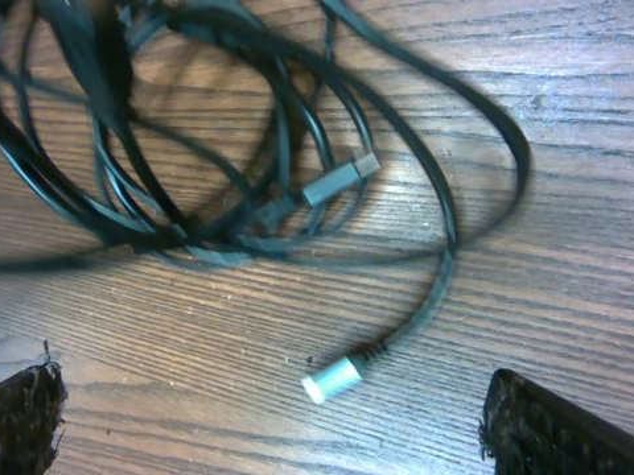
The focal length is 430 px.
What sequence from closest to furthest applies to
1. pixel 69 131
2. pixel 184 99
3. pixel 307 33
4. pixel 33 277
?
pixel 307 33 < pixel 184 99 < pixel 69 131 < pixel 33 277

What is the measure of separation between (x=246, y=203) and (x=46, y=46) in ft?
0.499

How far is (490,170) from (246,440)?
0.162m

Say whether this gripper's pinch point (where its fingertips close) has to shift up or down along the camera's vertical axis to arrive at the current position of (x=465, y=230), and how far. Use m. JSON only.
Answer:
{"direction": "up", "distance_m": 0.037}

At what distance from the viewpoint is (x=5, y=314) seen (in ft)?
0.844

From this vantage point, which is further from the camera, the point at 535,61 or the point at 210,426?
the point at 210,426

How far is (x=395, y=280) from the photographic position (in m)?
0.174

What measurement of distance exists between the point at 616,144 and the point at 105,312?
24.0 centimetres

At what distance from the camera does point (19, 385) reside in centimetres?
7.5

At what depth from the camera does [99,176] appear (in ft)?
0.719

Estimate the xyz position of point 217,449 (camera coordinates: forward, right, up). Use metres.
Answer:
(0.211, -0.050, -0.106)

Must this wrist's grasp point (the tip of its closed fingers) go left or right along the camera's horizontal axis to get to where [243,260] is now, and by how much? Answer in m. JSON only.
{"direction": "left", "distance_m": 0.025}

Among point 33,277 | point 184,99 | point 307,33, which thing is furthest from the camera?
point 33,277

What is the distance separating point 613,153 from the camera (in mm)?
146

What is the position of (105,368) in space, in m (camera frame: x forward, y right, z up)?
(0.232, -0.120, -0.074)

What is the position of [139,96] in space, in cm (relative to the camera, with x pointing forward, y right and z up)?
(20.6, -8.9, 7.0)

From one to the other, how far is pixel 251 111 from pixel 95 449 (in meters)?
0.214

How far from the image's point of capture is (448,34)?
0.158 meters

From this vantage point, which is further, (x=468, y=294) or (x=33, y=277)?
(x=33, y=277)

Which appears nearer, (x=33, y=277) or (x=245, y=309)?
(x=245, y=309)

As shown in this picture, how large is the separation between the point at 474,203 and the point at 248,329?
4.36 inches

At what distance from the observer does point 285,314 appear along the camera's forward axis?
0.626 feet

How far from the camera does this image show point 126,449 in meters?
0.233

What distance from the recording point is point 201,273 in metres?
0.204

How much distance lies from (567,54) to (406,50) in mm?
52

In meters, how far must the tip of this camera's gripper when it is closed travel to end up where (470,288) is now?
0.097

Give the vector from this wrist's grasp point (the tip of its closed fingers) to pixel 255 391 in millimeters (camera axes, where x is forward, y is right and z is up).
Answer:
(106, -21, -38)
